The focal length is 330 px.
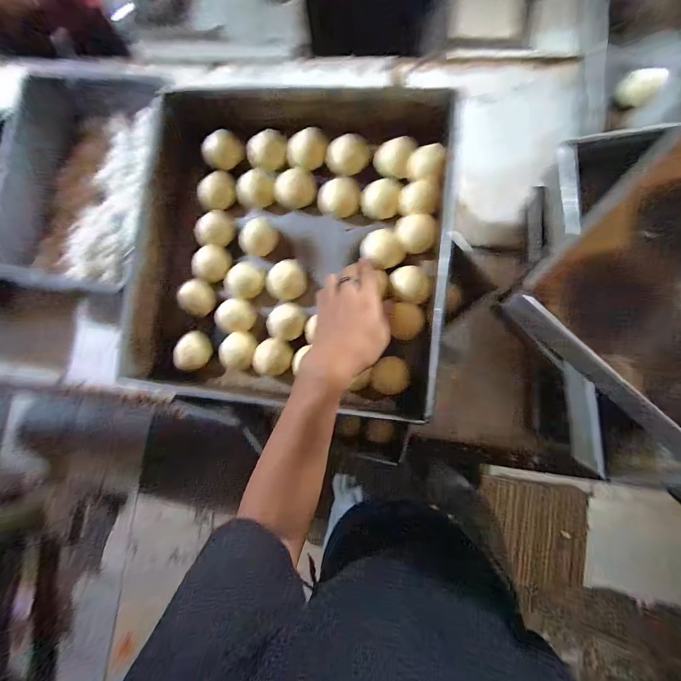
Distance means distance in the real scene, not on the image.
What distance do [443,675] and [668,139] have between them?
0.704 m

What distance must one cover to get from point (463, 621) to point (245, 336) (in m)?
0.540

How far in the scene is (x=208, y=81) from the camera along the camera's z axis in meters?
0.603

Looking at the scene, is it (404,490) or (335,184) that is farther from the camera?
(404,490)

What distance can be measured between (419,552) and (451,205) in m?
0.531

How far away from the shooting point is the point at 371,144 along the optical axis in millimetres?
465

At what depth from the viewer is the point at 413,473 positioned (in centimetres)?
58.3

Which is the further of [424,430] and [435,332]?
[424,430]

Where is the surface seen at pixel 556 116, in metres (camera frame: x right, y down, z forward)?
(0.380, -0.393, 0.575)

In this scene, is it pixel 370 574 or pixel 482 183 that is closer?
pixel 370 574

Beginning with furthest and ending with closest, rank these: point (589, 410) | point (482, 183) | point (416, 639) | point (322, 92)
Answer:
1. point (482, 183)
2. point (416, 639)
3. point (322, 92)
4. point (589, 410)

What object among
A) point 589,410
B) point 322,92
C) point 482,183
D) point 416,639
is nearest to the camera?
point 589,410

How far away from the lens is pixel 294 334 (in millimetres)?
465

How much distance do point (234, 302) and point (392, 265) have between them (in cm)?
22.9

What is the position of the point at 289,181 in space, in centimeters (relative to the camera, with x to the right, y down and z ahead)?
(-7.4, -22.8, 47.0)

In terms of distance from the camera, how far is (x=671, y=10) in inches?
25.50

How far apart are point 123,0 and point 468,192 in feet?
7.410

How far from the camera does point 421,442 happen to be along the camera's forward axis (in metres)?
0.594

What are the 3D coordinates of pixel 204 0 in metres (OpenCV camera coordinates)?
(-0.815, -2.037, 1.958)

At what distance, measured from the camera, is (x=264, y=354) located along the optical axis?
0.453 metres

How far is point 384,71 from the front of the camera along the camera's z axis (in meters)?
0.642

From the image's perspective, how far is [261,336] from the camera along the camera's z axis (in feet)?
1.592

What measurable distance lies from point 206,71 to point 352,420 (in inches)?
29.20
